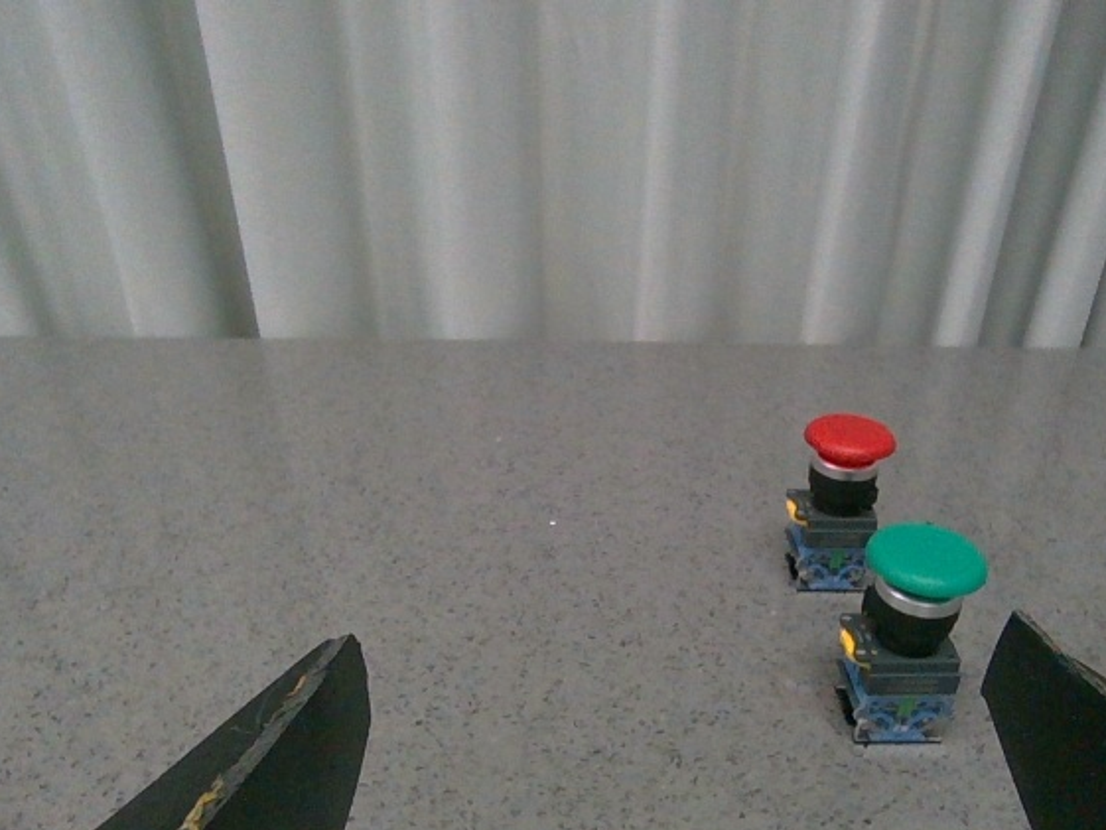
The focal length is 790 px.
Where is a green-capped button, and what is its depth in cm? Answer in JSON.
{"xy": [923, 560], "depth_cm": 25.9}
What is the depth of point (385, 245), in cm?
66.9
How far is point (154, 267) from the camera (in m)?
0.646
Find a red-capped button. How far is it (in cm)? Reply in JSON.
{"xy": [850, 442], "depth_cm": 33.4}
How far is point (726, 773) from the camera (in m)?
0.276
